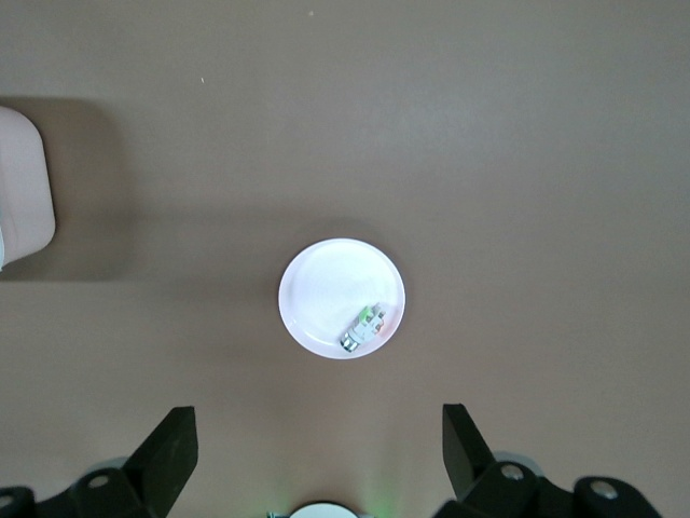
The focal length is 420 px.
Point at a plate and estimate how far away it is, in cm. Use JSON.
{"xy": [336, 277], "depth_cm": 61.4}
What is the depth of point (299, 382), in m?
0.66
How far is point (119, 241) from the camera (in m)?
0.61
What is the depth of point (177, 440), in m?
0.13
